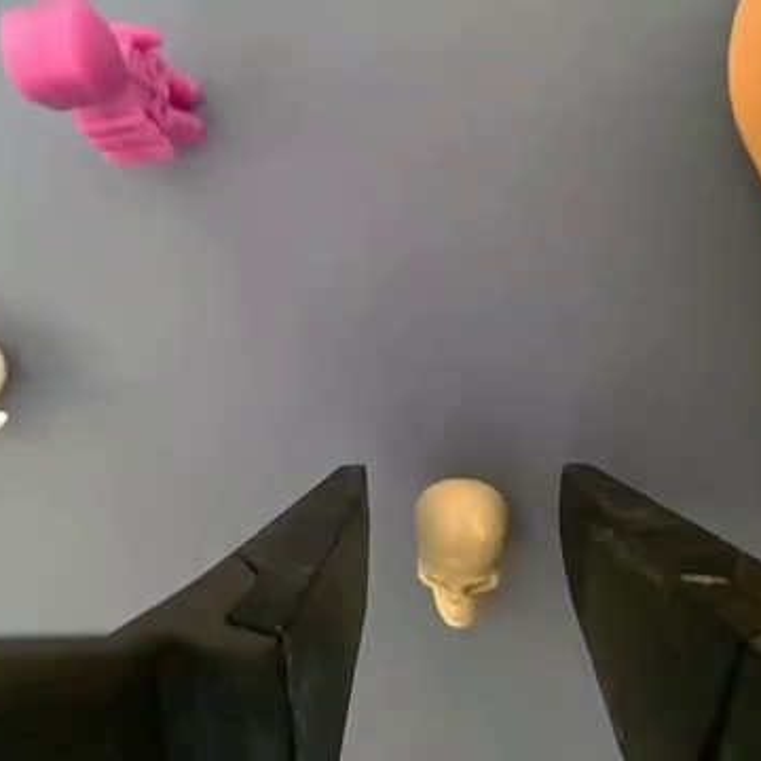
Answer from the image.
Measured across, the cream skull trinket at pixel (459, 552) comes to 1.4 centimeters.
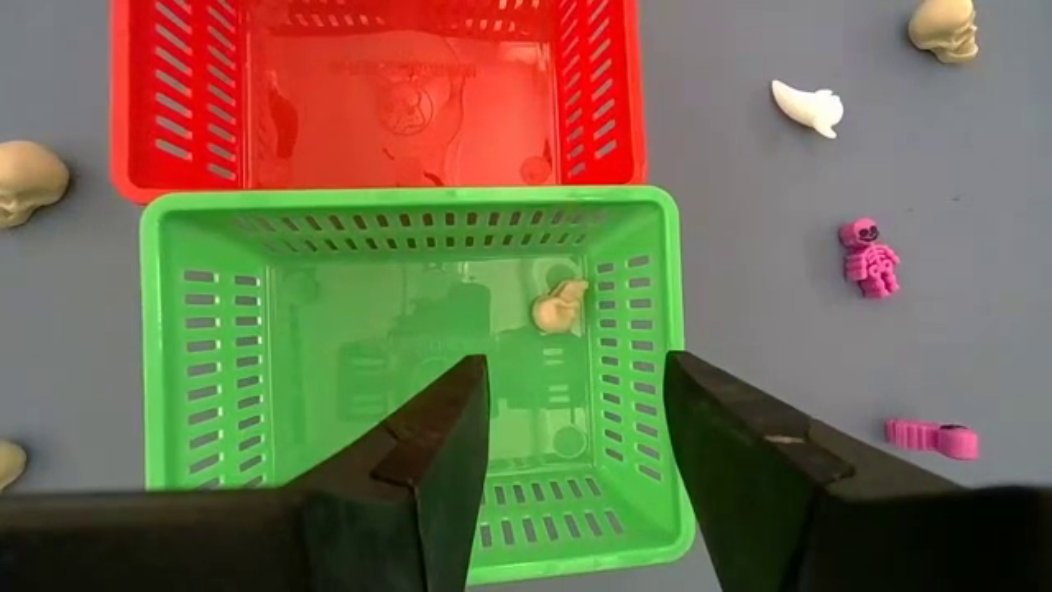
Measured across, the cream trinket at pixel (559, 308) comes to 1.7 centimeters.
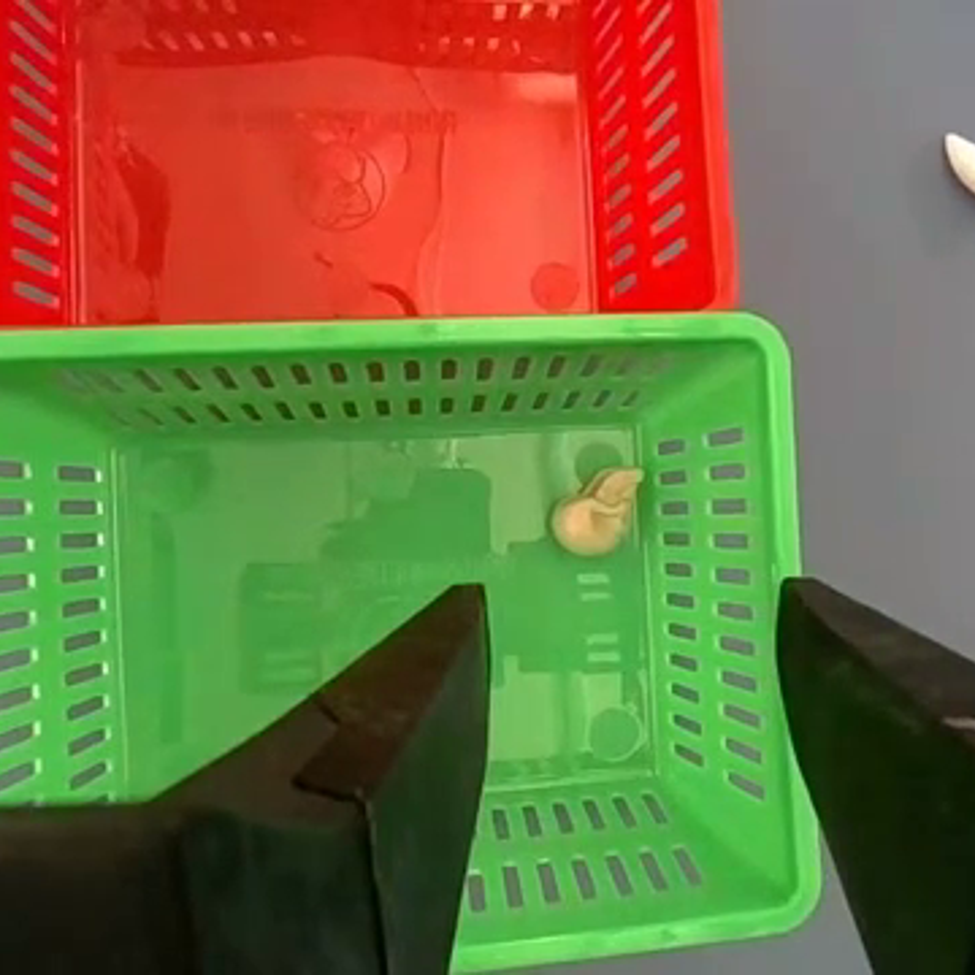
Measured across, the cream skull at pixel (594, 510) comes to 1.5 centimeters.
